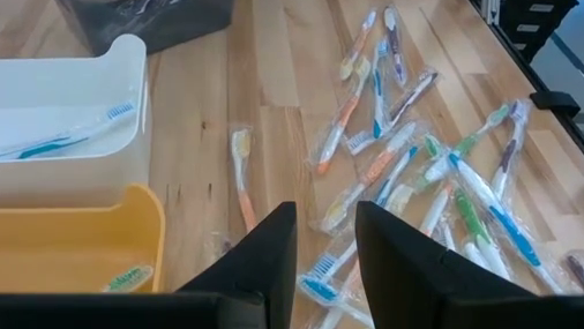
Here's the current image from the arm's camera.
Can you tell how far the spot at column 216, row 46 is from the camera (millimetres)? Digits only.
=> 457
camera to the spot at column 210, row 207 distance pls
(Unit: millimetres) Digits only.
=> 323
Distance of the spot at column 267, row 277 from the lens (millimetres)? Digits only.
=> 63
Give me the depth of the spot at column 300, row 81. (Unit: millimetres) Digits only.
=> 434
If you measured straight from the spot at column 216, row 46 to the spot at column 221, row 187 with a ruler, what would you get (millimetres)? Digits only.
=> 207
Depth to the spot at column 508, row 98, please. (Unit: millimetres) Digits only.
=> 460
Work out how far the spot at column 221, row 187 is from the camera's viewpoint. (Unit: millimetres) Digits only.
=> 335
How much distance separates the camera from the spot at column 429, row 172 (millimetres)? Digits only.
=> 350
